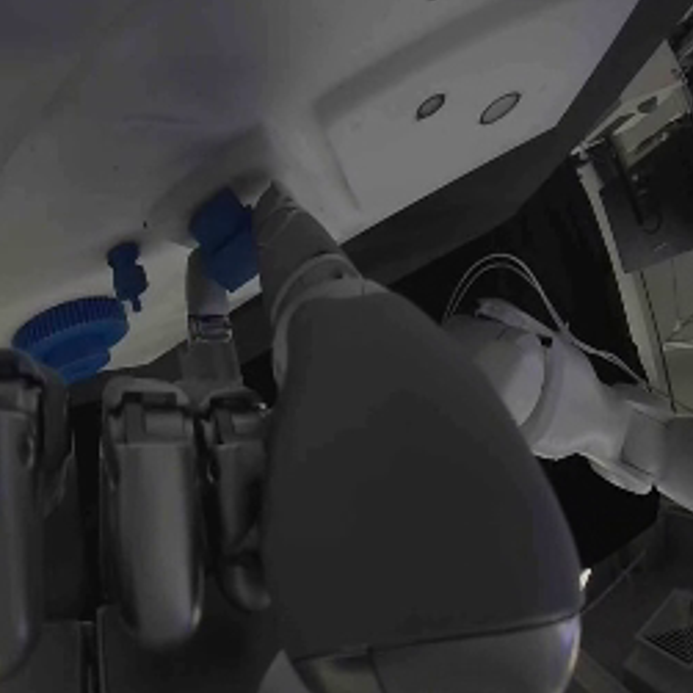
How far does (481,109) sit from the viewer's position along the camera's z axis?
0.493 ft

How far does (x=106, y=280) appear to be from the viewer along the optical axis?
0.140 m

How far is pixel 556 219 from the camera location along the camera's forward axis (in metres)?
1.241

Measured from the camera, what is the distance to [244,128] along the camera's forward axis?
0.106 meters

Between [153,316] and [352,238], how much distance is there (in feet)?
0.492

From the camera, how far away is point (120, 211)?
106 millimetres

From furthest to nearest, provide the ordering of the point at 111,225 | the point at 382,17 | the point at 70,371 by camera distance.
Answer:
1. the point at 70,371
2. the point at 111,225
3. the point at 382,17

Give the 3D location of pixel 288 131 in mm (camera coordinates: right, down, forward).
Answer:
(-19, -60, 119)

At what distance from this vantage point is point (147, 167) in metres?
0.096

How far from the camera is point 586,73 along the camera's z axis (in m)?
0.171

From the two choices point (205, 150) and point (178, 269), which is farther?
point (178, 269)

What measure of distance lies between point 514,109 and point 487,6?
7.7 centimetres

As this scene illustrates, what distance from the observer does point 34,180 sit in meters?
0.071

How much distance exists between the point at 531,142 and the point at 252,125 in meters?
0.243

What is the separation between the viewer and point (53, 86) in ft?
0.144

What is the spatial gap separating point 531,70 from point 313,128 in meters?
0.101

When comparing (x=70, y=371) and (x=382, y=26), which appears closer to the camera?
(x=382, y=26)

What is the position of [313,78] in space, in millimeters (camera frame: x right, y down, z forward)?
(-8, -65, 101)

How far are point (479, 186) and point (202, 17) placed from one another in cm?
29.7

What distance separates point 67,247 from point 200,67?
2.92 inches

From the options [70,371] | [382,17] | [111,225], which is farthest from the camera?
[70,371]

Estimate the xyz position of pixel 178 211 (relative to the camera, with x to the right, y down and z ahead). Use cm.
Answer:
(-6.3, -4.1, 12.6)

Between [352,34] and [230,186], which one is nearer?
[352,34]
